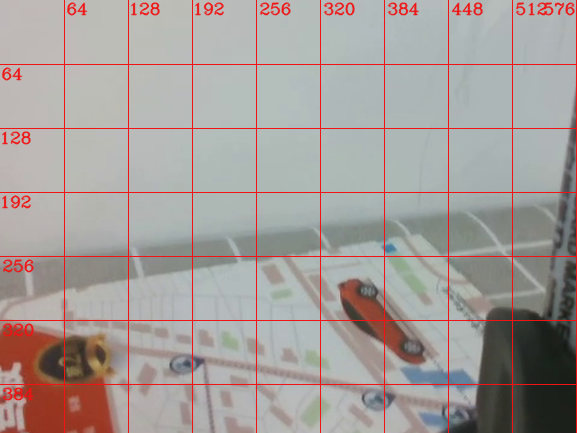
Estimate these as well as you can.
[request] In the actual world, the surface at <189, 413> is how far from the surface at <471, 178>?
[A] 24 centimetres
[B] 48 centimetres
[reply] A
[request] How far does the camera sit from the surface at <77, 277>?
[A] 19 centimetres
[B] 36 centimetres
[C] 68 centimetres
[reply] B
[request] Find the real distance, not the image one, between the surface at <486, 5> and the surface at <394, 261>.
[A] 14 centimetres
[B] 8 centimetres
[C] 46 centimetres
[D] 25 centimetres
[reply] A
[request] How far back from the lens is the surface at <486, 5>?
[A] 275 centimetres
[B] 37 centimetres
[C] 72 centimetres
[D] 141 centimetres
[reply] B
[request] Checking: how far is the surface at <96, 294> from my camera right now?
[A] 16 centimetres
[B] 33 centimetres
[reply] B
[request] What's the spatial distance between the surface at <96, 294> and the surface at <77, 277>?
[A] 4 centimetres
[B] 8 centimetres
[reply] A
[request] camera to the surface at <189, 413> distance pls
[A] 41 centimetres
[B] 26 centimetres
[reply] B
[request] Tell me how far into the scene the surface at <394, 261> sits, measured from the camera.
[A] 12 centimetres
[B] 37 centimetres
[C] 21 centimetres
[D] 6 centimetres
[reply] B
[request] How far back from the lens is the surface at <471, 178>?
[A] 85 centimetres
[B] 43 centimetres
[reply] B
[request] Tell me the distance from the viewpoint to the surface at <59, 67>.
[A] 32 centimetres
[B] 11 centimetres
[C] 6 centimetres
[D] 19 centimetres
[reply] A
